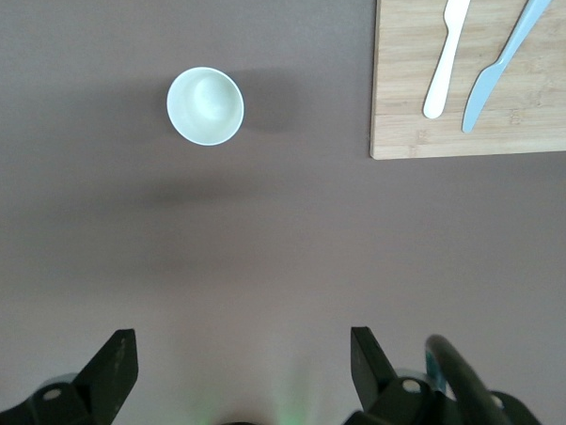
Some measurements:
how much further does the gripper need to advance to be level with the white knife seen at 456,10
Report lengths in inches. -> roughly 9.6 inches
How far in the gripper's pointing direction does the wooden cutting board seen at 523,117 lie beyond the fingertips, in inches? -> roughly 10.8 inches
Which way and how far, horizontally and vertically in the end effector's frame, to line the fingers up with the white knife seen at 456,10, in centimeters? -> right 21.3 centimeters, up 23.4 centimeters
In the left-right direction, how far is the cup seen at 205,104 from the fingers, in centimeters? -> left 6.1 centimeters
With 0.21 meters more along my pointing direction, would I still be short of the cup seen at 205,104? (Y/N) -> Y
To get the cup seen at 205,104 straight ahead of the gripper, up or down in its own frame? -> up
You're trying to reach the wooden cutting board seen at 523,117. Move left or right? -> right
